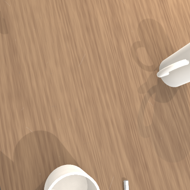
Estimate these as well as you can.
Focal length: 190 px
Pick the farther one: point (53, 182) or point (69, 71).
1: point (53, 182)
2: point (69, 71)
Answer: 2
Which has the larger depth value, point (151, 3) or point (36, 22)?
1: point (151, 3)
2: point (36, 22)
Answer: 1
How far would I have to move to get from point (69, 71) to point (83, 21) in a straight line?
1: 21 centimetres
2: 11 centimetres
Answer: 2
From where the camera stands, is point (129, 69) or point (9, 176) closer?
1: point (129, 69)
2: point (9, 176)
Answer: 2
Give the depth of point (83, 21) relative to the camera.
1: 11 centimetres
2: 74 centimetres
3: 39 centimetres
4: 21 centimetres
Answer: 3
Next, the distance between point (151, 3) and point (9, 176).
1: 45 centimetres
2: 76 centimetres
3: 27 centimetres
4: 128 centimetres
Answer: 1
